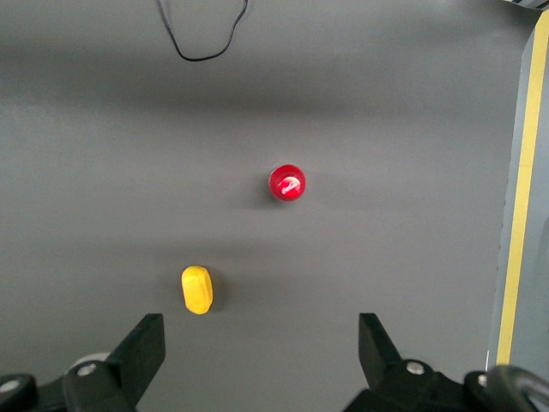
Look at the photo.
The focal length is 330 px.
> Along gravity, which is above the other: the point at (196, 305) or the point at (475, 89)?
point at (196, 305)
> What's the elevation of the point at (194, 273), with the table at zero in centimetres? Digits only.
3.5
